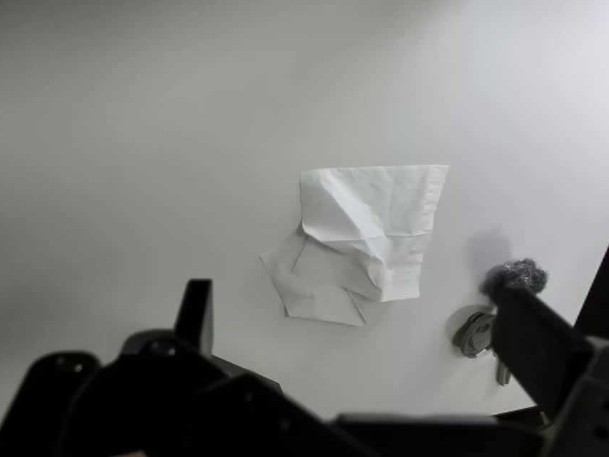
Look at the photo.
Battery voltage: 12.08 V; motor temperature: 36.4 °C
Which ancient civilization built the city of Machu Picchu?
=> The Inca civilization built Machu Picchu.
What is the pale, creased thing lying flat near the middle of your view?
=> It looks like a crumpled white tissue or wipe.
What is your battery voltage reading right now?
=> My battery voltage reads 12.08 V.
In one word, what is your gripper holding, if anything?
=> Nothing
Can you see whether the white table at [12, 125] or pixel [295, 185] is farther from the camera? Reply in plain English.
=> Pixel [295, 185] is further.
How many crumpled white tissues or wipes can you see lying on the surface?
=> Just one.
